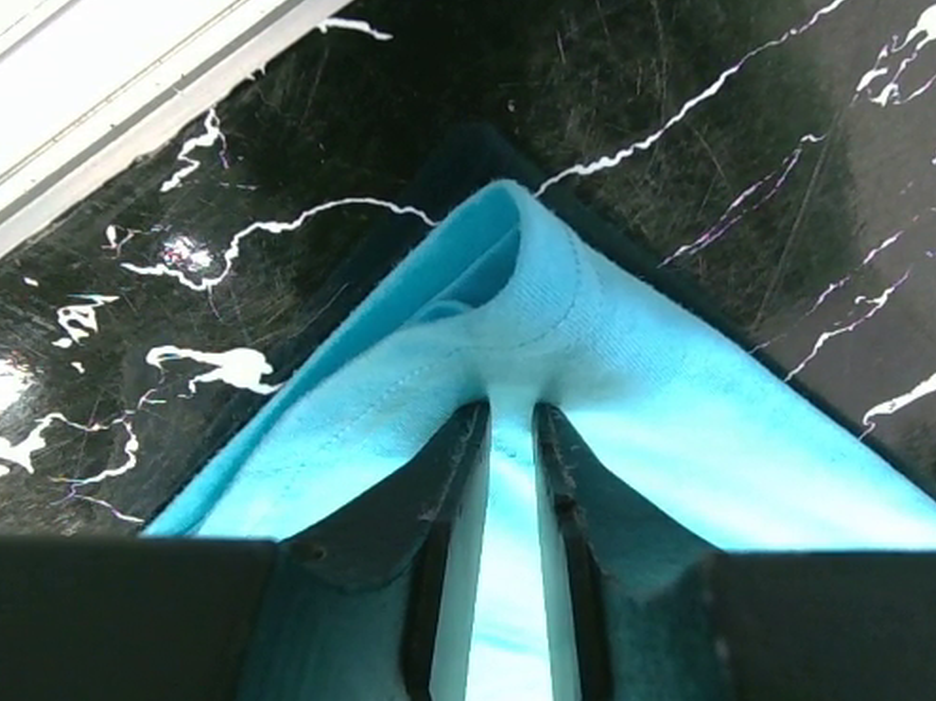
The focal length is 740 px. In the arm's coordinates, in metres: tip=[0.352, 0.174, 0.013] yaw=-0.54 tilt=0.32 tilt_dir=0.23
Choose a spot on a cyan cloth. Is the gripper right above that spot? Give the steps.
Cyan cloth: pixel (505, 312)
Spot straight below the gripper: (505, 425)
Error right in the picture ≈ -0.002 m
Error up in the picture ≈ 0.033 m
Picture right, in the arm's axes = (cos(yaw), sin(yaw)) = (cos(-0.54), sin(-0.54)) = (0.858, -0.514)
Picture up, in the arm's axes = (-sin(yaw), cos(yaw)) = (0.514, 0.858)
Move = error right * picture right + error up * picture up = -0.002 * (0.858, -0.514) + 0.033 * (0.514, 0.858) = (0.015, 0.029) m
Target = tip + move = (0.352, 0.174) + (0.015, 0.029) = (0.367, 0.203) m
Distance to move = sqrt(0.015^2 + 0.029^2) = 0.033 m
Lined up (within 0.02 m)? 0.033 >= 0.02, so no
